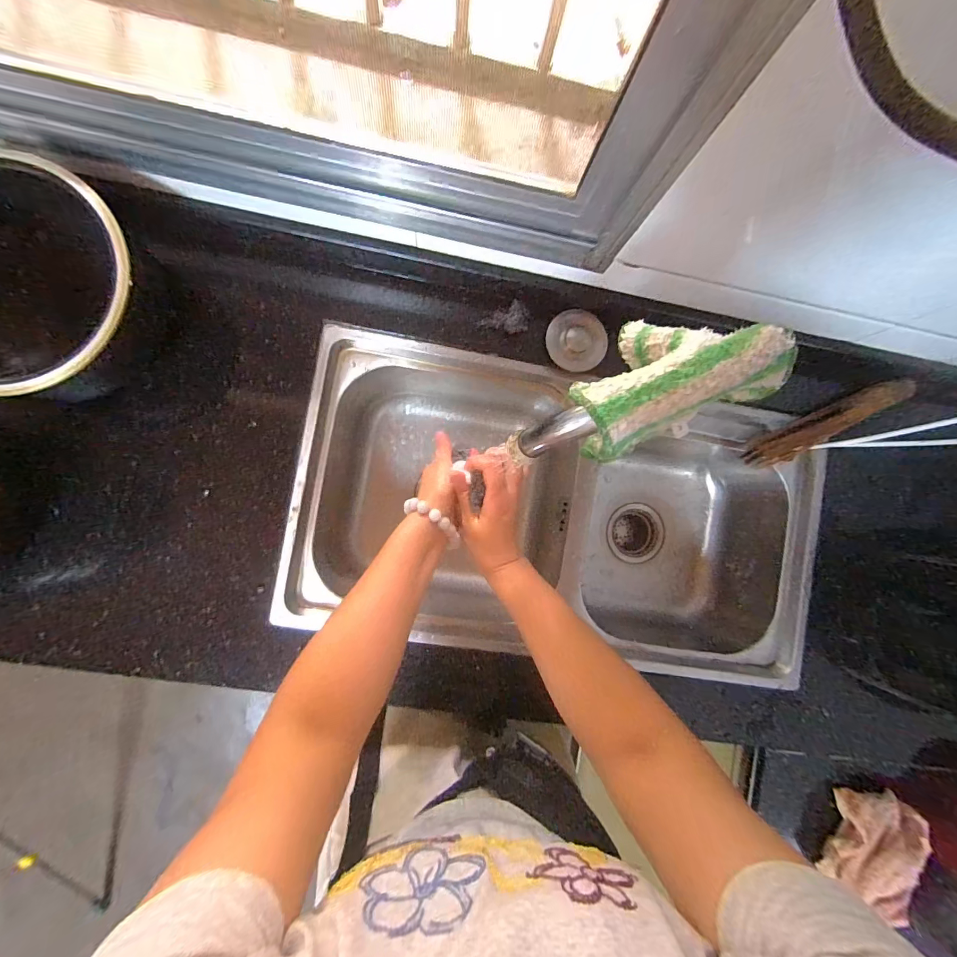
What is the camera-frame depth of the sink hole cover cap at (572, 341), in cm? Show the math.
Edges: (576, 309), (576, 374)
Physical span parallel to the image plane ≈ 9.0 cm
Span in the image = 374 - 309 = 65 px
Focal length ≈ 420 px
Depth = focal length * physical span / span in the image = 420 * 9.0 / 65 = 58.2 cm
